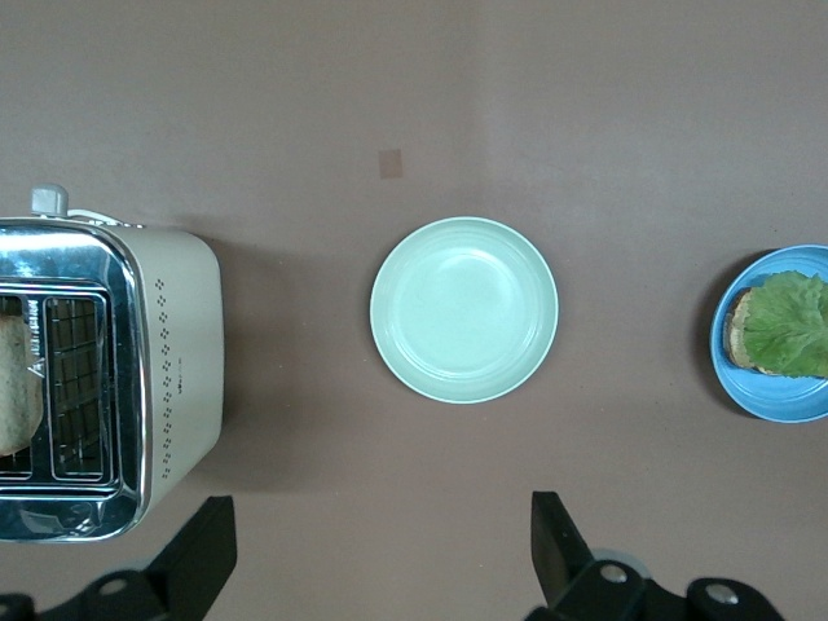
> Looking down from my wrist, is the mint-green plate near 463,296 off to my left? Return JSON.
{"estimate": false}
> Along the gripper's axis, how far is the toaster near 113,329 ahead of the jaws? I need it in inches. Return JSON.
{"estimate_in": 8.1}
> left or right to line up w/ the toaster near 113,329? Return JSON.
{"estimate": "left"}
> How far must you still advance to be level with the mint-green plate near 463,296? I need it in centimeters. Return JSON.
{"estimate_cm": 38.8}
